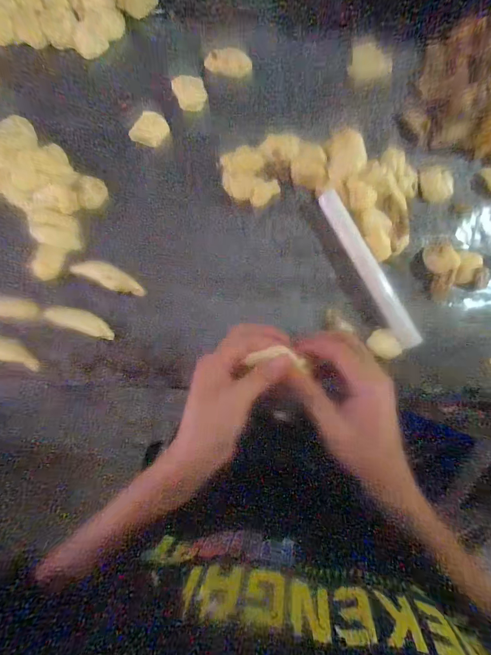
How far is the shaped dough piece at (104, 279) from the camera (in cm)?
41.8
